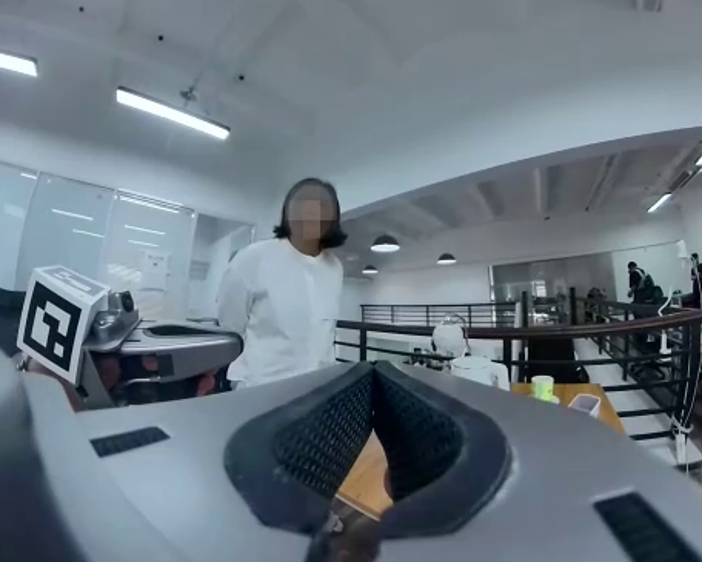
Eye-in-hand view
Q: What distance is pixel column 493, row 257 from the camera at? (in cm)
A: around 585.7 cm
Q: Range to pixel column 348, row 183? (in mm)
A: around 2526 mm
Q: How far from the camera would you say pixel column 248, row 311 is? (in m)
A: around 0.788 m
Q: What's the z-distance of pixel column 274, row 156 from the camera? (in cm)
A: around 369.2 cm
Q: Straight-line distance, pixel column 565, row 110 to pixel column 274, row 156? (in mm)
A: around 4117 mm
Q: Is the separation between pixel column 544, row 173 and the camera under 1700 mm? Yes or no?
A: no
